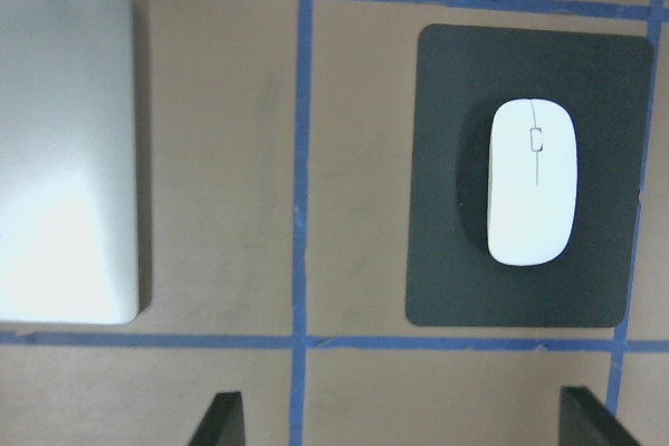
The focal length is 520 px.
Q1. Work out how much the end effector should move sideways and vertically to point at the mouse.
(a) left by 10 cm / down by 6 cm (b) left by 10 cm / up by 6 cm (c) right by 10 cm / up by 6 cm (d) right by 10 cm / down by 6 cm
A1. (c) right by 10 cm / up by 6 cm

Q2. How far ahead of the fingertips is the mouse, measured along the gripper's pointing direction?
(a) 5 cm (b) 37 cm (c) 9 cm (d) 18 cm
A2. (d) 18 cm

